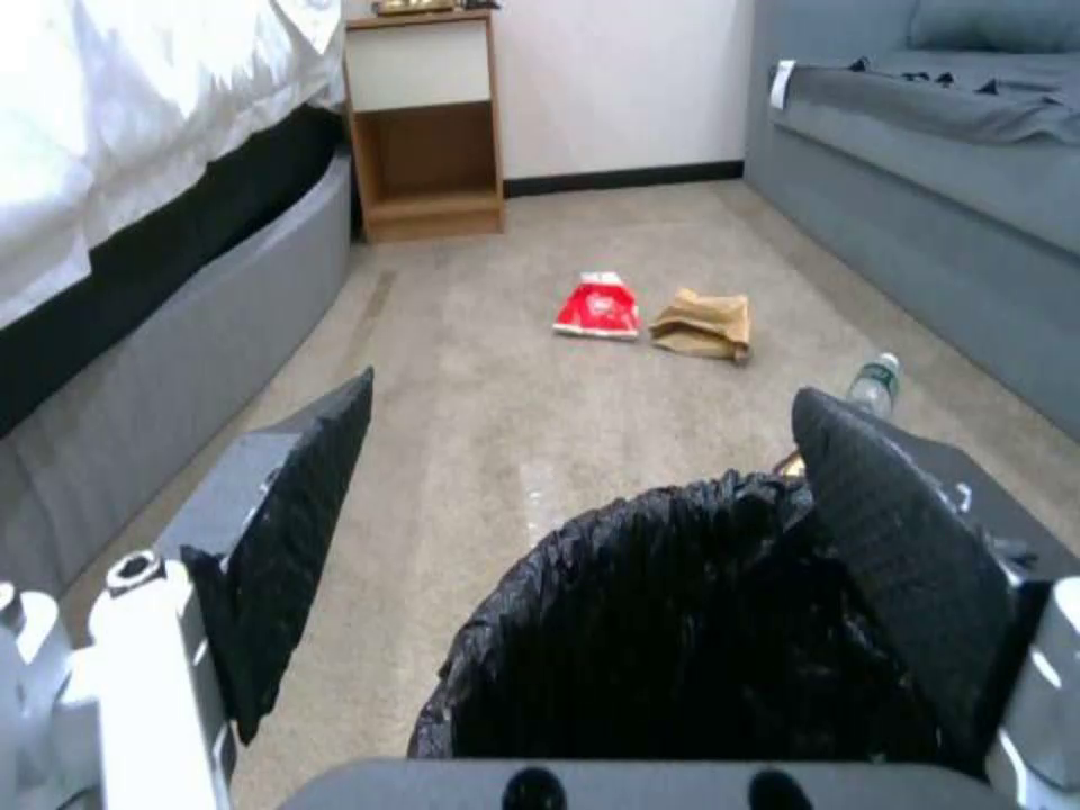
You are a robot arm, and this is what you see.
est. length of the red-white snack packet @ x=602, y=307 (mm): 140
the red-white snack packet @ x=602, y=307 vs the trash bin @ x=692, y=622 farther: red-white snack packet
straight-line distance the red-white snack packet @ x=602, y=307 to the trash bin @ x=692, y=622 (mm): 807
